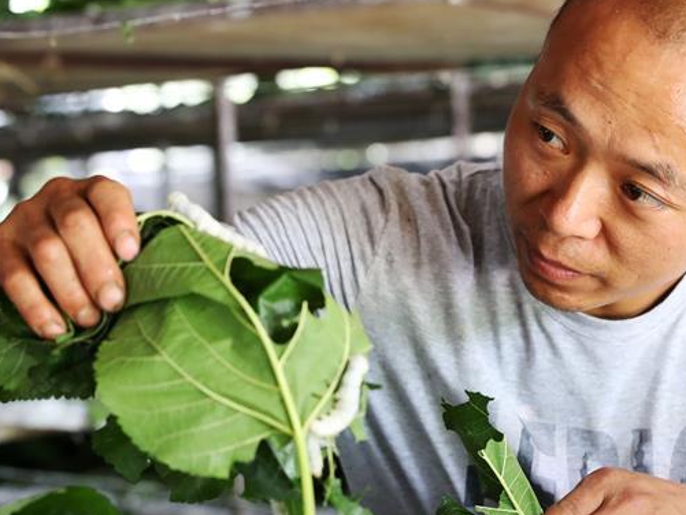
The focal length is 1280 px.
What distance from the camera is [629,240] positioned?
42.0 inches

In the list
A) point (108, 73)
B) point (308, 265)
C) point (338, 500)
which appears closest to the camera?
point (338, 500)

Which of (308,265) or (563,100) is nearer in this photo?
(563,100)

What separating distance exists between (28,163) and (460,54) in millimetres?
2061

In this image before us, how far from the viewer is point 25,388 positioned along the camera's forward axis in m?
0.85

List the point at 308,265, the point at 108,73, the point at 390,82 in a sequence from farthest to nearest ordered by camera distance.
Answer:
the point at 390,82 → the point at 108,73 → the point at 308,265

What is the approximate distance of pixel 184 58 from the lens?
2584 millimetres

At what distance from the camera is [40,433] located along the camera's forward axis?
10.4 feet

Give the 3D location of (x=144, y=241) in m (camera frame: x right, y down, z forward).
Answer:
(-0.13, -0.01, 0.85)

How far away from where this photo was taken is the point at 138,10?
2.00 metres

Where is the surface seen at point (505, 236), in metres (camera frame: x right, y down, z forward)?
(0.17, -0.02, 1.38)

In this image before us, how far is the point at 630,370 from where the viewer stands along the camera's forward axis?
1342 mm

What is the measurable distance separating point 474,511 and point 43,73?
186 cm

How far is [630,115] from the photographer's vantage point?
1.02 meters

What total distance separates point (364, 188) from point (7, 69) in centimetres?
144

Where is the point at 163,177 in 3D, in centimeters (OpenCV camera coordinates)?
(-69, -31, 488)

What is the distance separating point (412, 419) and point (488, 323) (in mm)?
131

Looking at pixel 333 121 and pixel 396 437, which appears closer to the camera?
pixel 396 437

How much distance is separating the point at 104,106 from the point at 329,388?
11.1 ft

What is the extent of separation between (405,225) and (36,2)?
5.18ft

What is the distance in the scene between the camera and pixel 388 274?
53.7 inches

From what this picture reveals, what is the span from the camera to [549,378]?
1.34 m

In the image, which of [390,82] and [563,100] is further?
[390,82]
